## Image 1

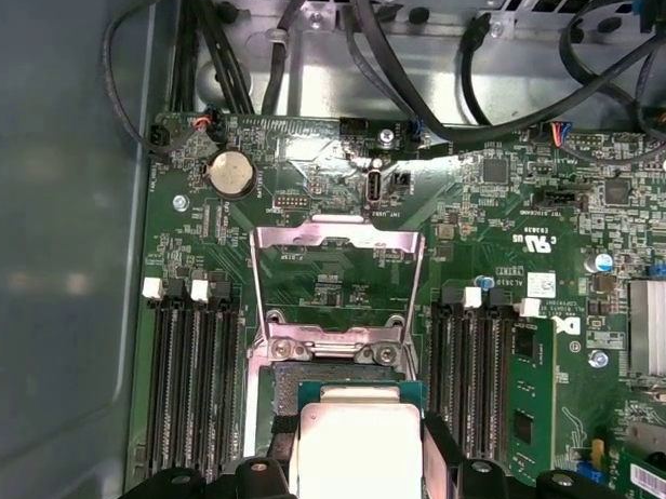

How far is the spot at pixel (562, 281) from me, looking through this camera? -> 19.6 cm.
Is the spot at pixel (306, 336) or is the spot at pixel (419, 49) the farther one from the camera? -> The spot at pixel (419, 49).
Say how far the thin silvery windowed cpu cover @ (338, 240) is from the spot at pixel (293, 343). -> 5.0 cm.
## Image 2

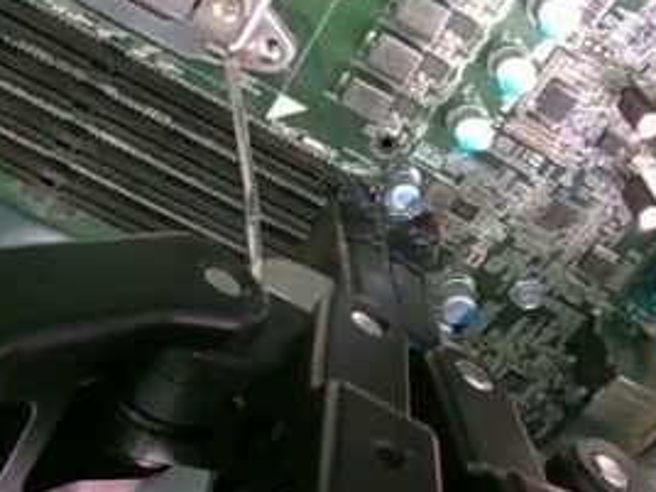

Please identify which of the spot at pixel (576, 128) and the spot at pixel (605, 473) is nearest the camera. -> The spot at pixel (605, 473).
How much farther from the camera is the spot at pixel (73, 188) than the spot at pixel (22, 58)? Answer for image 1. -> 2.6 cm.
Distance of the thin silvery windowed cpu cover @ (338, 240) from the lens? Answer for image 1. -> 19.6 cm.
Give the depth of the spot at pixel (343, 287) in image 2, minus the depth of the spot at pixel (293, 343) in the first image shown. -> -5.7 cm.
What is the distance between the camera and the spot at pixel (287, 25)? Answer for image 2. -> 20.3 cm.
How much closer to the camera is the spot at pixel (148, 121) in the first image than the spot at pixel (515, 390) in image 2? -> 5.0 cm.
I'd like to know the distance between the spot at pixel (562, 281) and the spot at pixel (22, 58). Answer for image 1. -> 22.0 cm.
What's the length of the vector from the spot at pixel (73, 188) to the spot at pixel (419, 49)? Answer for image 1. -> 17.5 cm.
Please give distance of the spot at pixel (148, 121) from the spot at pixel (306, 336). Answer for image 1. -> 12.3 cm.
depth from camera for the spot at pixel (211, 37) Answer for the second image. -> 20.1 cm.
